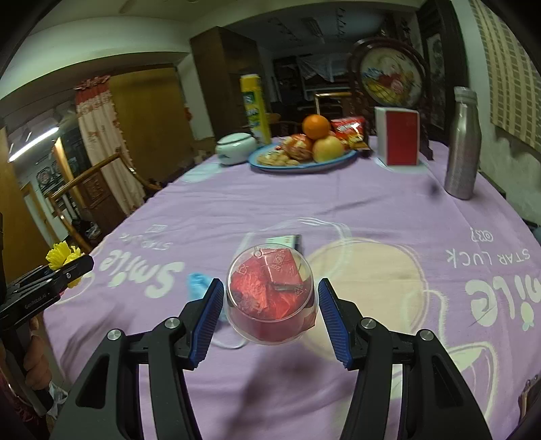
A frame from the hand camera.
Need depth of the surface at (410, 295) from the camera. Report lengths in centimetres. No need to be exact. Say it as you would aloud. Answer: seventeen centimetres
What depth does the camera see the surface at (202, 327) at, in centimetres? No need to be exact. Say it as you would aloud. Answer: eight centimetres
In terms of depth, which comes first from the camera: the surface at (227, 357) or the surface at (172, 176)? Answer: the surface at (227, 357)
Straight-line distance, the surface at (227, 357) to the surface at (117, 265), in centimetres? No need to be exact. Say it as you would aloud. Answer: thirty centimetres
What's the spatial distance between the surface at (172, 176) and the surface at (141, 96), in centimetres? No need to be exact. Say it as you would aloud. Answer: one hundred centimetres
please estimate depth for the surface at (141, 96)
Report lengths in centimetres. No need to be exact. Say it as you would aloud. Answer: one hundred forty-nine centimetres
